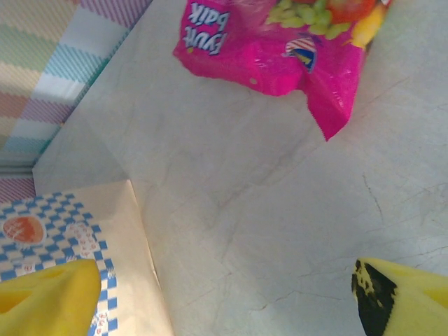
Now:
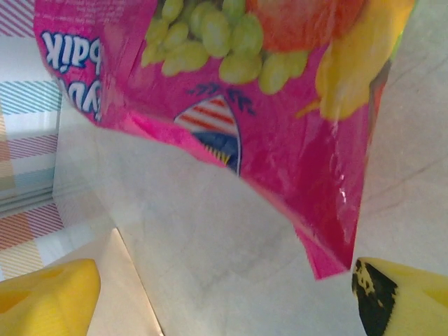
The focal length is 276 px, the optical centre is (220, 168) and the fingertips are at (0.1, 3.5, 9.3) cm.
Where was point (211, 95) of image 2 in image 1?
[304, 37]
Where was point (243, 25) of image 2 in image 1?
[322, 14]
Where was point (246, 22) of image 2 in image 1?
[323, 13]
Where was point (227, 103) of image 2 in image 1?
[312, 40]
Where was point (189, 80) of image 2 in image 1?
[294, 30]
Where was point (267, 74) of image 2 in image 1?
[330, 32]
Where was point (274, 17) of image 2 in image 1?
[338, 10]
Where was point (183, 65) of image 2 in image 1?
[292, 25]
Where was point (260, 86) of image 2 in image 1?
[325, 37]
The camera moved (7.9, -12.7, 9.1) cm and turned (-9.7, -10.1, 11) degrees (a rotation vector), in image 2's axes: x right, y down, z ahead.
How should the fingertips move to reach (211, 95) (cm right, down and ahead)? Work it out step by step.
Match in image 1: (304, 37)
Lens distortion: small
Corrected for the turn = (304, 37) rotated by (9.7, 10.1, -11) degrees = (336, -60)
Parallax in y = -60 − 95 = -155 px
Pixels from centre = -60 − 168 = -228 px
Depth = (focal length × move down − pixels from centre × move ahead) ÷ parallax = (276 × (-12.7) − (-228) × 9.1) ÷ (-155) = (-3505.2 − (-2074.8)) ÷ (-155) = -1430.4 ÷ (-155) = 9.2 cm
Right of the camera = (x − centre x) × depth ÷ focal length = (211 − 220) × 9.2 ÷ 276 = -0.3 cm
Down from the camera = (y − centre y) × depth ÷ focal length = (95 − 168) × 9.2 ÷ 276 = -2.4 cm
Offset = (right, down, depth) − fingertips = (-0.3, -2.4, 9.2) − (0.1, 3.5, 9.3) = (-0.4, -5.9, -0.1) cm
Between the fingers? no
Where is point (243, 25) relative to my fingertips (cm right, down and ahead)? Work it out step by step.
Match in image 1: (322, 14)
Lens distortion: small
Corrected for the turn = (322, 14) rotated by (9.7, 10.1, -11) degrees = (355, -98)
Parallax in y = -98 − 25 = -123 px
Pixels from centre = -98 − 168 = -266 px
Depth = (focal length × move down − pixels from centre × move ahead) ÷ parallax = (276 × (-12.7) − (-266) × 9.1) ÷ (-123) = (-3505.2 − (-2420.6)) ÷ (-123) = -1084.6 ÷ (-123) = 8.8 cm
Right of the camera = (x − centre x) × depth ÷ focal length = (243 − 220) × 8.8 ÷ 276 = 0.7 cm
Down from the camera = (y − centre y) × depth ÷ focal length = (25 − 168) × 8.8 ÷ 276 = -4.6 cm
Offset = (right, down, depth) − fingertips = (0.7, -4.6, 8.8) − (0.1, 3.5, 9.3) = (0.6, -8.1, -0.5) cm
Between the fingers? no
